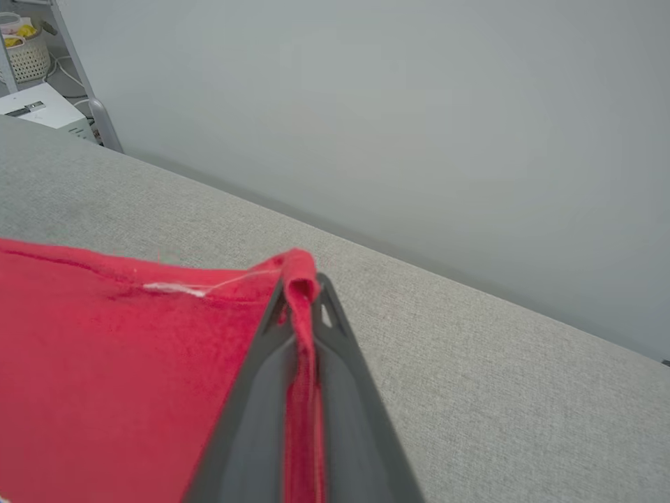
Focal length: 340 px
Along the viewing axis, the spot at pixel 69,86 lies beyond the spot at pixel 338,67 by 72 centimeters.
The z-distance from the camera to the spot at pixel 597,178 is 38 centimeters.
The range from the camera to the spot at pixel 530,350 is 32 centimeters.
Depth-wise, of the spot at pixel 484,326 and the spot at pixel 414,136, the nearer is the spot at pixel 484,326.
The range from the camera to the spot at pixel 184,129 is 61 centimeters.
